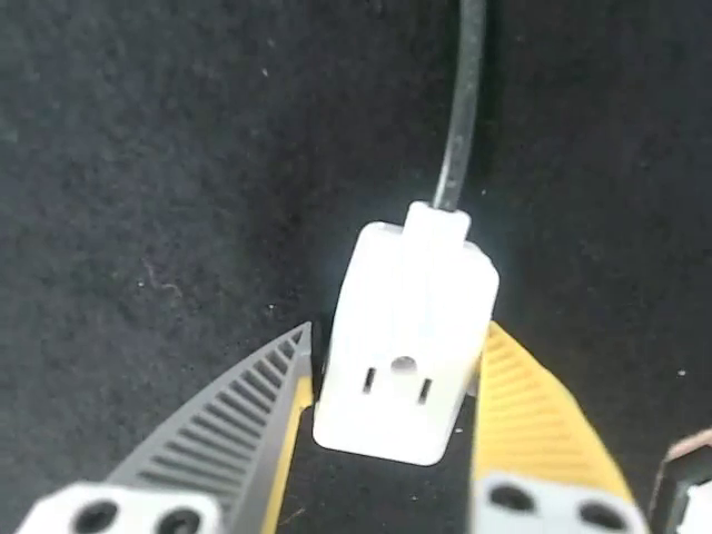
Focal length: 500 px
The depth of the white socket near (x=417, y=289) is 10.1 cm.
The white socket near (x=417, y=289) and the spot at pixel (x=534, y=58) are 5.0 cm apart.
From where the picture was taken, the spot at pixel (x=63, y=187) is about 10.8 cm away.
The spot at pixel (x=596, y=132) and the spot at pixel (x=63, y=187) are 11.2 cm apart.
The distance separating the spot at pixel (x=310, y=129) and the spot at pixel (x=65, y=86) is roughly 4.9 cm.
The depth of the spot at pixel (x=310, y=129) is 10.4 cm.
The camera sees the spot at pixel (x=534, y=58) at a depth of 9.9 cm.
